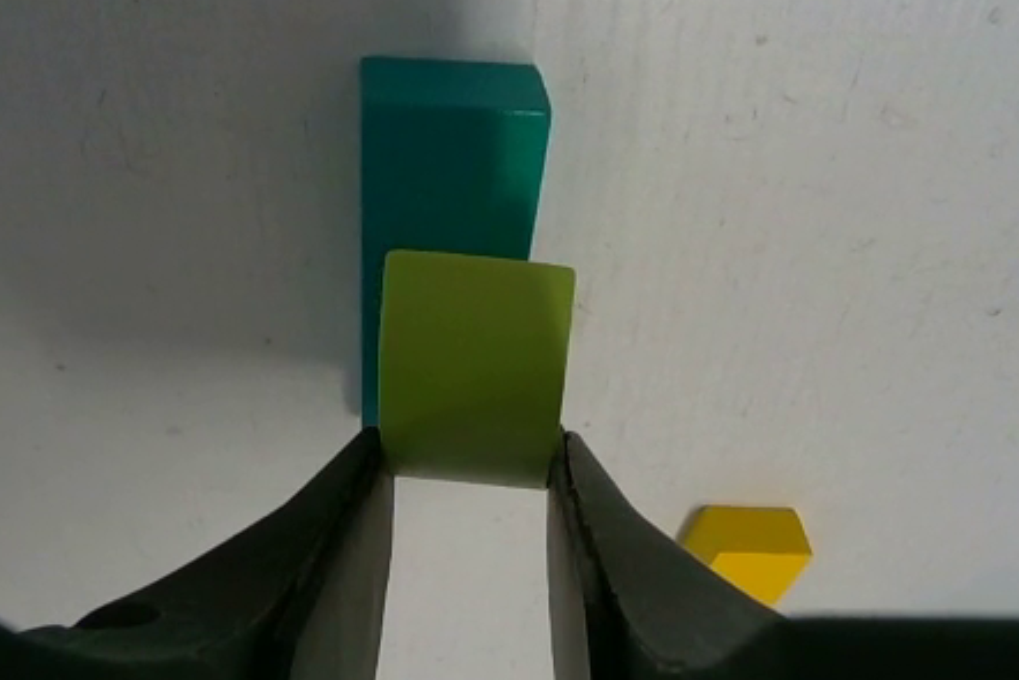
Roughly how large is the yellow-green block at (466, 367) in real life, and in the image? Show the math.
Real size ≈ 2.5 cm
Opposite edges: (379, 359), (563, 377)
Apparent size = sqrt((563 - 379)^2 + (377 - 359)^2) = 185 px
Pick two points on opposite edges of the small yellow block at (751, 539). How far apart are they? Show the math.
Real size ≈ 2.7 cm
Opposite edges: (703, 505), (799, 572)
Apparent size = sqrt((799 - 703)^2 + (572 - 505)^2) = 117 px
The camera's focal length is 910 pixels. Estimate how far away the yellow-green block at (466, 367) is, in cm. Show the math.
Distance from the camera = focal length * real size / apparent size = 910 * 2.5 / 185 = 12.3 cm
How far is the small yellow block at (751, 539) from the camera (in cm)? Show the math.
Distance from the camera = focal length * real size / apparent size = 910 * 2.7 / 117 = 21.0 cm
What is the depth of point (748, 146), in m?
0.14
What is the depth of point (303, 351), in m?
0.16
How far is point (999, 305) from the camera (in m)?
0.17
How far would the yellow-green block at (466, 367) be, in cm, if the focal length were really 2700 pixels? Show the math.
Distance from the camera = focal length * real size / apparent size = 2700 * 2.5 / 185 = 36.5 cm
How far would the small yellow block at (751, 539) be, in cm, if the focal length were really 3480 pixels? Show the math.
Distance from the camera = focal length * real size / apparent size = 3480 * 2.7 / 117 = 80.3 cm
